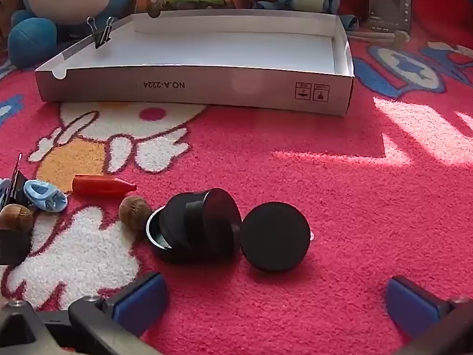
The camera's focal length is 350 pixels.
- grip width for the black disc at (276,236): 3.2 centimeters
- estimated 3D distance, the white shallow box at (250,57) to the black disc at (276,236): 26.5 centimeters
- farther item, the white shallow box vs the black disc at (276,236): the white shallow box
